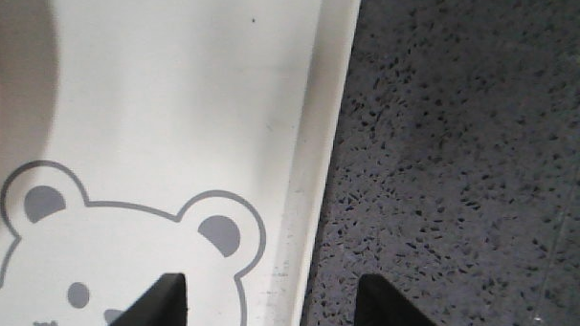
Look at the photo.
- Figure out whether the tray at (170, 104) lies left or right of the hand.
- Left.
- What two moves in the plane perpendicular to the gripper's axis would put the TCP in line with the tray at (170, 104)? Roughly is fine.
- 4 cm to the left / 4 cm up.
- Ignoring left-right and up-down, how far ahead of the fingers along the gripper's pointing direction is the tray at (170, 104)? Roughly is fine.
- 8 cm.
